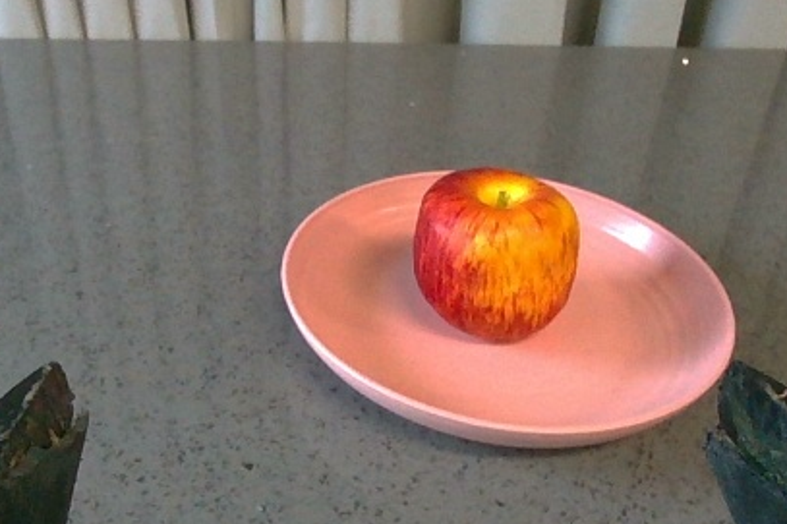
Prompt: How far is the shallow pink plate near (623,356) from the end effector fingertips? A rough figure will do.
Response: It's 26 centimetres.

